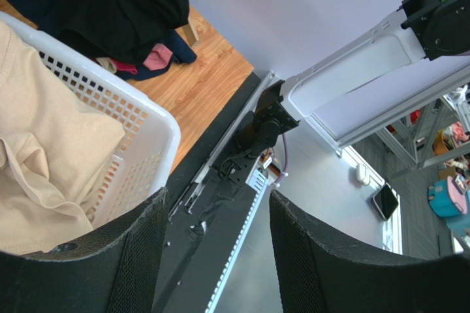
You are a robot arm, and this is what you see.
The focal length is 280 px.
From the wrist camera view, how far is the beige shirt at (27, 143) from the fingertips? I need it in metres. That's about 0.227 metres.
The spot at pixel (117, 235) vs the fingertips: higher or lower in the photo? The spot at pixel (117, 235) is lower in the photo.
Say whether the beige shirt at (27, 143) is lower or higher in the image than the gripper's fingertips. The beige shirt at (27, 143) is higher in the image.
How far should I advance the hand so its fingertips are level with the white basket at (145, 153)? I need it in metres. That'd be 0.173 metres.
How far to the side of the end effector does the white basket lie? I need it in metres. 0.104 metres to the left, more or less.
